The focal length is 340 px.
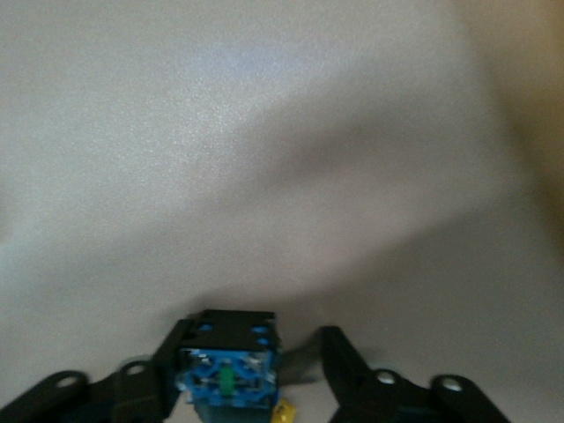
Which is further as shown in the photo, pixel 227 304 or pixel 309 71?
pixel 227 304

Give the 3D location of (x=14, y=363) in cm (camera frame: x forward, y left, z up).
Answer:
(17.1, 13.7, -7.6)

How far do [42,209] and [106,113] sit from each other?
5.4cm

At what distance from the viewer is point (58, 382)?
0.104 meters

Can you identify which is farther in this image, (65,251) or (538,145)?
(65,251)

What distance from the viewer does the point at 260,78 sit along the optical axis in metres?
0.126

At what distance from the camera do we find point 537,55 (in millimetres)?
112

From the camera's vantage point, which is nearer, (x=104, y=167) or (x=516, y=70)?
(x=516, y=70)

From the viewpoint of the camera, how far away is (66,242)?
0.499ft

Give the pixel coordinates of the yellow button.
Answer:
[283, 412]

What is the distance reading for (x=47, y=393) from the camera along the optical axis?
100 mm

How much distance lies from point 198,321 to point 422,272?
9.4 cm

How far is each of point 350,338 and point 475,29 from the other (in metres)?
0.125

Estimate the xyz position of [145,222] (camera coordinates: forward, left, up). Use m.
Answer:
(0.145, 0.059, -0.004)

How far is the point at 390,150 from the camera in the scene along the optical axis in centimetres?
12.6

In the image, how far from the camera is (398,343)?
144 mm

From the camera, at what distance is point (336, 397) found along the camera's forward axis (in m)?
0.094
